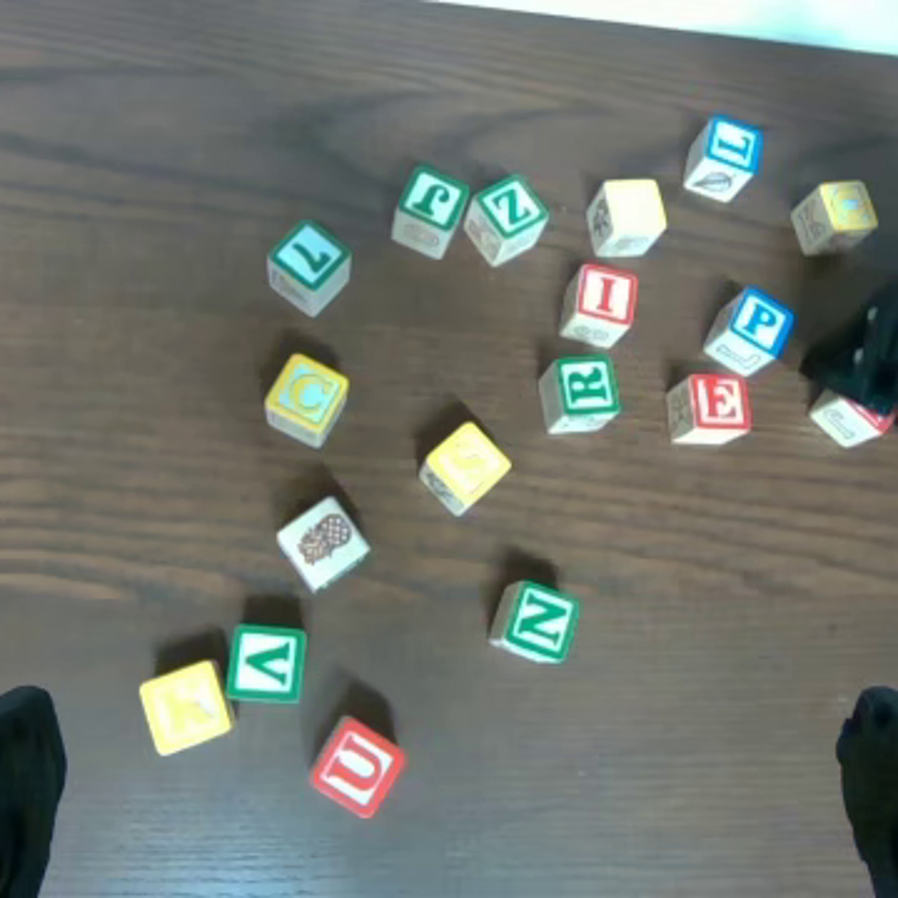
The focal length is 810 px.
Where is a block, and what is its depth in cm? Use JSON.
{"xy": [180, 697], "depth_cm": 33.3}
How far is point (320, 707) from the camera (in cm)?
36.9
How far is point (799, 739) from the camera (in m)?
0.40
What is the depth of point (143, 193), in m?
0.42
